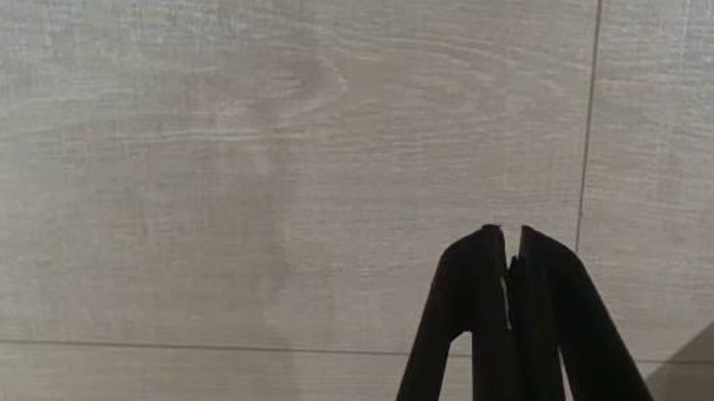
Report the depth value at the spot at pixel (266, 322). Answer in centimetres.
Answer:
Roughly 46.8cm
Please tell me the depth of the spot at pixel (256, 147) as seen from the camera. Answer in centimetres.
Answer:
Roughly 44.1cm
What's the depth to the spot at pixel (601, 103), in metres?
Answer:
Roughly 0.418m
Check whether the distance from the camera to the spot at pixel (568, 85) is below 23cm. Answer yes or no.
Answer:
No
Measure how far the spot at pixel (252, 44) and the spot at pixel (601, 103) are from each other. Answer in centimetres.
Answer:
Roughly 16.3cm
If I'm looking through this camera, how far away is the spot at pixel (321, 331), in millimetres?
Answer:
Roughly 466mm
